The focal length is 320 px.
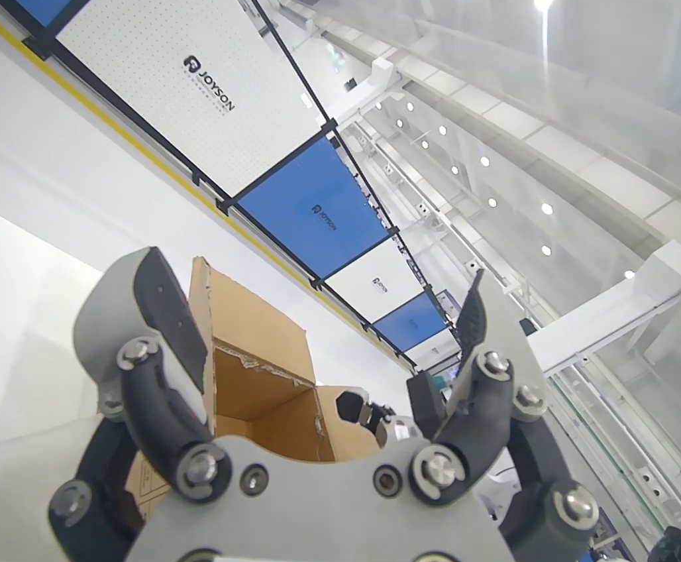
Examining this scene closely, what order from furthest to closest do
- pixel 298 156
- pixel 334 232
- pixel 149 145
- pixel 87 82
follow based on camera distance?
1. pixel 334 232
2. pixel 298 156
3. pixel 149 145
4. pixel 87 82

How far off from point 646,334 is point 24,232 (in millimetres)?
10720

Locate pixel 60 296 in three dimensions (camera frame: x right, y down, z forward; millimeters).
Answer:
(-396, 24, 414)

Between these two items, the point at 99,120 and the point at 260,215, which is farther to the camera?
the point at 260,215

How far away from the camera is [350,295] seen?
13.506 feet

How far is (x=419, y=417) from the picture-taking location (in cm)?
35.7

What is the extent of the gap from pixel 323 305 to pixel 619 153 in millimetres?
7651

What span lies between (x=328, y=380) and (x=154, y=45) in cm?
268.9

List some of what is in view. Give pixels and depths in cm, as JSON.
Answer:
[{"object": "box", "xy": [261, 364], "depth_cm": 49.5}]

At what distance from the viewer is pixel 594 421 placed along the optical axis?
779.9cm

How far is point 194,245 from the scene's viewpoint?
1952 millimetres

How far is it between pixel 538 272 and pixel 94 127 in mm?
9253

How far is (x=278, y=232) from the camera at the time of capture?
9.914 ft

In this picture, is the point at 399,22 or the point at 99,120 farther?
the point at 399,22

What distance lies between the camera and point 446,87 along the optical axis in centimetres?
805.2

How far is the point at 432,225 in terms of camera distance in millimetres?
8172

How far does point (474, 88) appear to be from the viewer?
796.3 cm

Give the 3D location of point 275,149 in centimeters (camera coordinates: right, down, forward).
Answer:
(-50.5, -103.9, 240.0)
